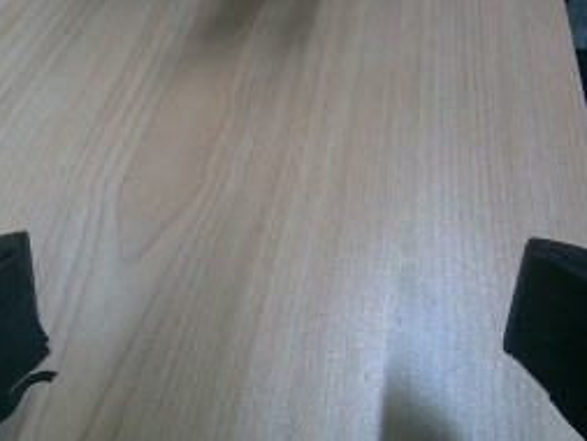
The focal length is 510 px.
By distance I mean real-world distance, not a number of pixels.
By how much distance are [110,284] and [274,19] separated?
12.3 centimetres

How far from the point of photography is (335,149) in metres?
0.158

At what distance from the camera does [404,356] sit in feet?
0.401

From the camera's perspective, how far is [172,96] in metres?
0.164

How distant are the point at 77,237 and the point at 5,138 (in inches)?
1.80

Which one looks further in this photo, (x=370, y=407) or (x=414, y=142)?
(x=414, y=142)

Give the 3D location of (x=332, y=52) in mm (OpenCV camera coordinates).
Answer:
(13, -60, 186)

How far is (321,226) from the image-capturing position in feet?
0.463

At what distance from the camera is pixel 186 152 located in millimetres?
151

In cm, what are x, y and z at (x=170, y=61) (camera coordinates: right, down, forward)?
(-4.3, -5.6, 17.4)

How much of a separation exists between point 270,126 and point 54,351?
0.303 ft

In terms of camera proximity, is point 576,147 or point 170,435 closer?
point 170,435

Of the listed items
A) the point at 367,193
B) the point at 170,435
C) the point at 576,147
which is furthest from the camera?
the point at 576,147

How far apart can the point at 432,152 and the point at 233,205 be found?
0.065 metres

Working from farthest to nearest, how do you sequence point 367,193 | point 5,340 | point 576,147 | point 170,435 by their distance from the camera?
point 576,147, point 367,193, point 170,435, point 5,340

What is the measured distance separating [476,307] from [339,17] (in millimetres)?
123

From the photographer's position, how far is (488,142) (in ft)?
0.551

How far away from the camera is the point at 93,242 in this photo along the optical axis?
5.05 inches

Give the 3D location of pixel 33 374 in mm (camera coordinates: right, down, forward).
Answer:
(-59, 35, 106)

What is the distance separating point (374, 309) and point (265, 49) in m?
0.104

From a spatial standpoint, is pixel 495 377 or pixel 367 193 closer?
pixel 495 377

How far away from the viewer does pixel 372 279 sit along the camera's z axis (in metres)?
0.133

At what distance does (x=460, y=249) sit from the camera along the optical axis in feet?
0.468
